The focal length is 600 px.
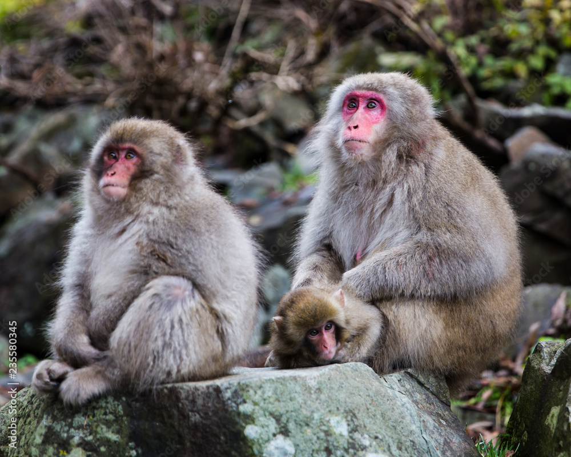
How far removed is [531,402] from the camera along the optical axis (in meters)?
3.56

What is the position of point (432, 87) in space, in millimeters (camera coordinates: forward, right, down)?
(9062, 2209, -2115)

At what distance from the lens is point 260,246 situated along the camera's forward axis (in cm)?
407

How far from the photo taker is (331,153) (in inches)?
170

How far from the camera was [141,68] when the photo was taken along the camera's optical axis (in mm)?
9859

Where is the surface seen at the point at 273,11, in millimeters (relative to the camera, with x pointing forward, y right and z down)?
(11805, -229, -4241)

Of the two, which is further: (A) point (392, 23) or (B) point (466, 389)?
(A) point (392, 23)

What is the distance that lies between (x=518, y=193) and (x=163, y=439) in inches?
221

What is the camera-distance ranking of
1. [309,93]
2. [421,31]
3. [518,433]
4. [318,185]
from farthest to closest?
[309,93] > [421,31] > [318,185] > [518,433]

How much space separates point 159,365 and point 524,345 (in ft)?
14.4

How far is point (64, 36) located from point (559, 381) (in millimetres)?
11814

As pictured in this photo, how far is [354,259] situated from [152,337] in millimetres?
1765

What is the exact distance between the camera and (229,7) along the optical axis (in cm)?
1207

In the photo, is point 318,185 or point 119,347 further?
point 318,185

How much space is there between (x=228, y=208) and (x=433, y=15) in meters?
7.86

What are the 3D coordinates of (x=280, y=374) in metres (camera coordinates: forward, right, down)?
(3.12, -0.03, 0.75)

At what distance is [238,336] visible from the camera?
3.30m

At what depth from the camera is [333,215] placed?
435 cm

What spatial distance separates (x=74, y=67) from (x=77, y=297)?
10.4 metres

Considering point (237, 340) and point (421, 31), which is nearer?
point (237, 340)

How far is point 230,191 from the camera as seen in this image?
9.77 metres

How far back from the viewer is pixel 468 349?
3.84 m

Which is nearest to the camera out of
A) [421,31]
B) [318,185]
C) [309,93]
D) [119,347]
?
[119,347]
